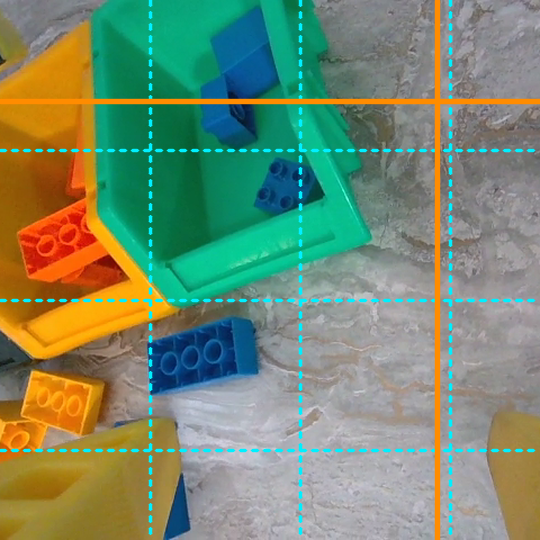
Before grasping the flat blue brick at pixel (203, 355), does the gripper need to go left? yep
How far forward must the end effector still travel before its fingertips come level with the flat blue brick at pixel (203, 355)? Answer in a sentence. It's 5.3 in.
